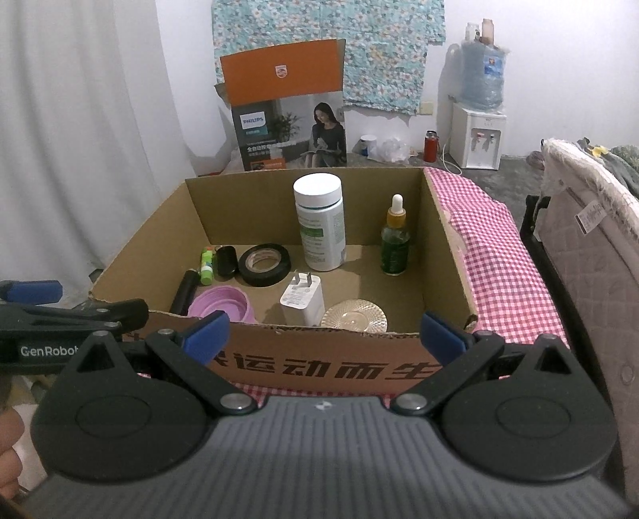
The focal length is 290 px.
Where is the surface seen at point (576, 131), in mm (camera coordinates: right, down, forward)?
(1533, -769, 1289)

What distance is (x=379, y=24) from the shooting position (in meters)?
1.201

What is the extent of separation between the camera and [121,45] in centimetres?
96.0

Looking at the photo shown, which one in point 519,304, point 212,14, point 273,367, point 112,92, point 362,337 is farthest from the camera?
point 212,14

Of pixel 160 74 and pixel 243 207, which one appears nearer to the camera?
pixel 243 207

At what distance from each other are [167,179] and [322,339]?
5.277 ft

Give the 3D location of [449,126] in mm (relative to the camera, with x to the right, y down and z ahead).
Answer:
(688, -736, 1524)

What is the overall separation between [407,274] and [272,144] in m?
0.902

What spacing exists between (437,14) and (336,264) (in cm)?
153.0

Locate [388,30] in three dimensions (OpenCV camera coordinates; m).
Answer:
(0.305, -1.149, 1.214)

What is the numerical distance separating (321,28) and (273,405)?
66.72 inches

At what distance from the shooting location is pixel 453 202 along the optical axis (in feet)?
1.604

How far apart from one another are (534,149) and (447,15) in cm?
93.7

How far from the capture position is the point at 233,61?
2.774 feet

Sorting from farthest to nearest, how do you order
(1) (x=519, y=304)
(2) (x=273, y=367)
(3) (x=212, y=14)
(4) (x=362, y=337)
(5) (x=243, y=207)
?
(3) (x=212, y=14)
(5) (x=243, y=207)
(1) (x=519, y=304)
(2) (x=273, y=367)
(4) (x=362, y=337)

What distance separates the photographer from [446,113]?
4.841ft

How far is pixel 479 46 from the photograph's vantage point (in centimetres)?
106.2

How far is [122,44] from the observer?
95.9cm

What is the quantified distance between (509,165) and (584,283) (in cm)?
141.7

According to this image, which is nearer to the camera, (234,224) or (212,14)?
(234,224)

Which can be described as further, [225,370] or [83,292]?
[83,292]

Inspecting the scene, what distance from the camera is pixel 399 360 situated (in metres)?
0.205

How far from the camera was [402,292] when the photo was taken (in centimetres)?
35.0
